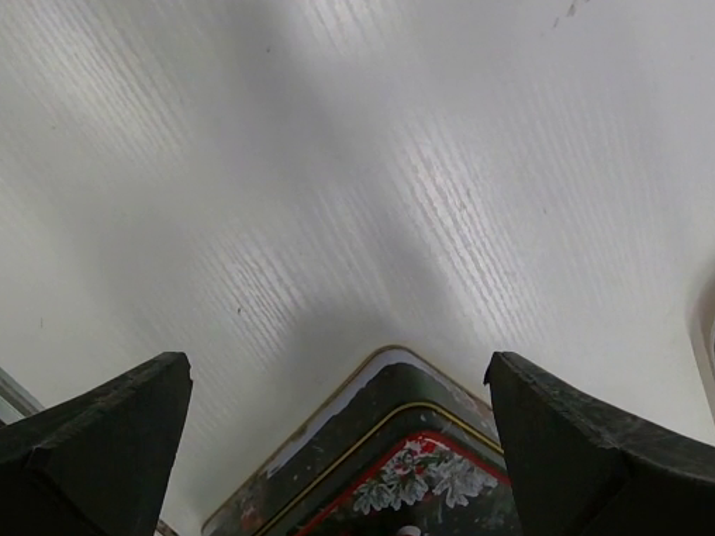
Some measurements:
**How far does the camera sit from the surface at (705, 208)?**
That's 10.1 inches.

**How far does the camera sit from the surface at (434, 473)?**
That's 8.8 inches.

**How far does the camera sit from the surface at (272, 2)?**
That's 7.8 inches.

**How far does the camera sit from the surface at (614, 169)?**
That's 9.6 inches.

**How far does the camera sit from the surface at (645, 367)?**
That's 11.6 inches.

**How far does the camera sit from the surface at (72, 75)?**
That's 7.8 inches.

